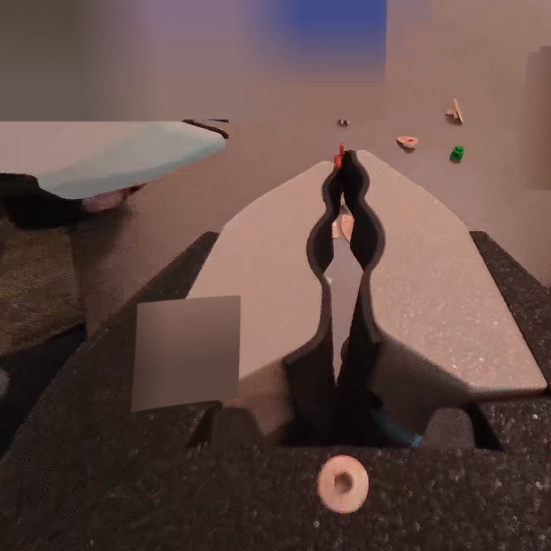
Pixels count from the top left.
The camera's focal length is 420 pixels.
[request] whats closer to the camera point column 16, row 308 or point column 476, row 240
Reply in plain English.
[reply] Pretty sure it's point column 476, row 240.
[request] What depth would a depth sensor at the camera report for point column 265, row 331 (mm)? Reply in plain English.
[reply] Maybe 76 mm.
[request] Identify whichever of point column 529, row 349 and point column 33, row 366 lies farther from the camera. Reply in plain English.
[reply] The farther one is point column 33, row 366.
